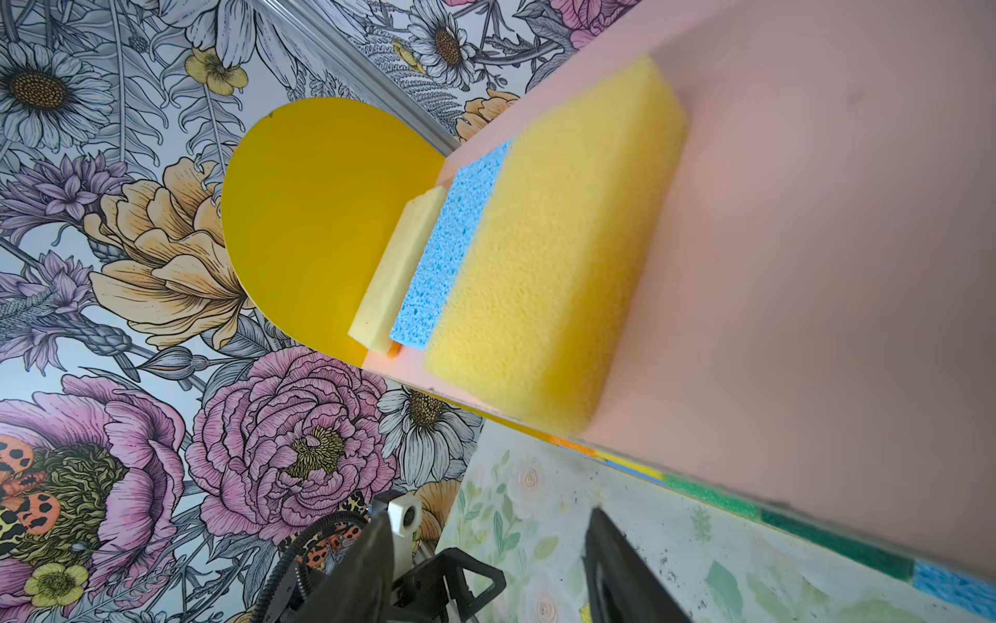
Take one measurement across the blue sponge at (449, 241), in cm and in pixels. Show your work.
Actual span ≈ 11.9 cm
Edges: (405, 346), (486, 155)
Span in pixels = √((486 − 405)² + (346 − 155)²) = 207 px
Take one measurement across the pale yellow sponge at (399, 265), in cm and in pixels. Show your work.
Actual span ≈ 11.5 cm
Edges: (367, 347), (430, 190)
Span in pixels = √((430 − 367)² + (347 − 190)²) = 169 px
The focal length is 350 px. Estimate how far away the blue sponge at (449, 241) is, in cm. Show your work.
Depth = focal length × actual span ÷ span in pixels = 350 × 11.9 ÷ 207 = 20.1 cm
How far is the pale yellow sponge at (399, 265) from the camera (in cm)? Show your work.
Depth = focal length × actual span ÷ span in pixels = 350 × 11.5 ÷ 169 = 23.8 cm
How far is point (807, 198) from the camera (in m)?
0.081
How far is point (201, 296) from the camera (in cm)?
52.7
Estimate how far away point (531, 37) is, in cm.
43.8
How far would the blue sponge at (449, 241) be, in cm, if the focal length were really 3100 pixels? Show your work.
Depth = focal length × actual span ÷ span in pixels = 3100 × 11.9 ÷ 207 = 178.2 cm
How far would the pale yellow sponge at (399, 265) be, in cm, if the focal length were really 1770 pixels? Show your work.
Depth = focal length × actual span ÷ span in pixels = 1770 × 11.5 ÷ 169 = 120.4 cm
